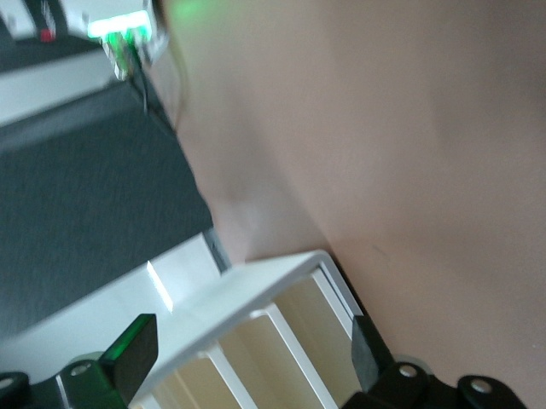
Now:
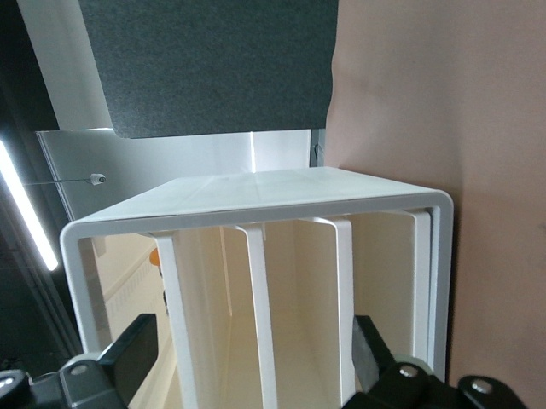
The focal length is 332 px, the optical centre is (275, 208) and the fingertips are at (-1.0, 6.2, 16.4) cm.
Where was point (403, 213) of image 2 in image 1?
[305, 277]
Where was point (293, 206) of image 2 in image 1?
[233, 313]
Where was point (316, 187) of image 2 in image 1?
[238, 289]
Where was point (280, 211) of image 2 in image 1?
[224, 324]
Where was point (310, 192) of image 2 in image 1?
[236, 296]
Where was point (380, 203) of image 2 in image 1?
[287, 278]
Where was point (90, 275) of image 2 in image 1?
out of view
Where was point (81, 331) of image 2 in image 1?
out of view
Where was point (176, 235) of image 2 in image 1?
[154, 392]
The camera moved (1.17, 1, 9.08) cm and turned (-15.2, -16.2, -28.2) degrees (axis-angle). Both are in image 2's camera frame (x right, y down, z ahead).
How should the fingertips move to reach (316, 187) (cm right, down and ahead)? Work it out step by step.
Same point in image 1: (238, 289)
Lens distortion: small, but the point shifts too little to triangulate reliably
Depth by eye ≈ 31.9 cm
Right of the camera = (x − centre x) × depth ÷ focal length = (316 − 275) × 31.9 ÷ 332 = 3.9 cm
Down from the camera = (y − centre y) × depth ÷ focal length = (187 − 208) × 31.9 ÷ 332 = -2.0 cm
From the fingertips = (right, down, depth) − fingertips = (3.9, -2.0, 31.9) − (-1.0, 6.2, 16.4) = (4.9, -8.2, 15.5) cm
If I closed now, would that point be between the fingertips? no
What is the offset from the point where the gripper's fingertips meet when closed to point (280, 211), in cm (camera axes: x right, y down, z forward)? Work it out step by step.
Same point in image 1: (224, 324)
Lens distortion: small, but the point shifts too little to triangulate reliably
Depth by eye ≈ 24.1 cm
Right of the camera = (x − centre x) × depth ÷ focal length = (280 − 275) × 24.1 ÷ 332 = 0.4 cm
Down from the camera = (y − centre y) × depth ÷ focal length = (211 − 208) × 24.1 ÷ 332 = 0.2 cm
From the fingertips = (right, down, depth) − fingertips = (0.4, 0.2, 24.1) − (-1.0, 6.2, 16.4) = (1.4, -6.0, 7.7) cm
If I closed now, would that point be between the fingertips? no
